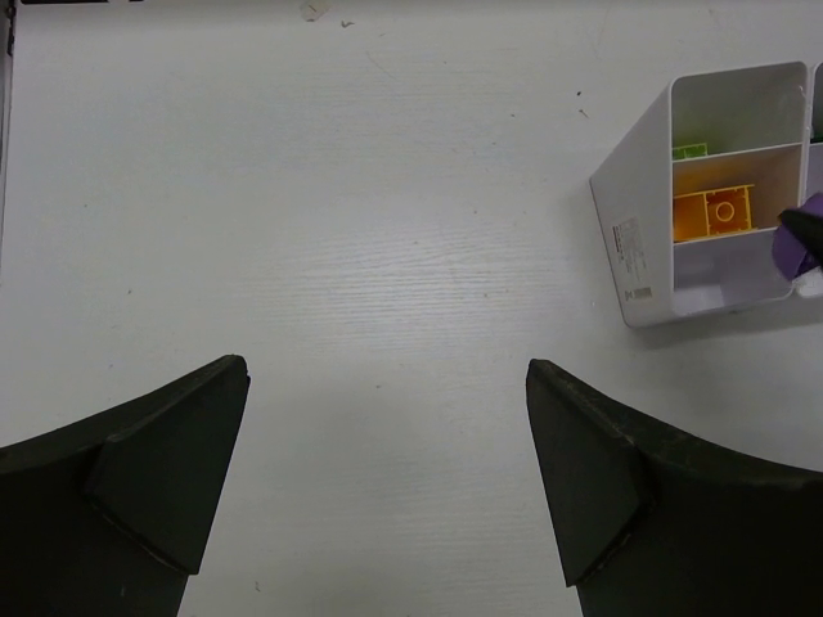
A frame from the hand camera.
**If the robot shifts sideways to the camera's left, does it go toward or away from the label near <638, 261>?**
away from

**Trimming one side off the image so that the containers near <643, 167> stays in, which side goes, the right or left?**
left

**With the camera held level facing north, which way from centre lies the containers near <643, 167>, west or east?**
east

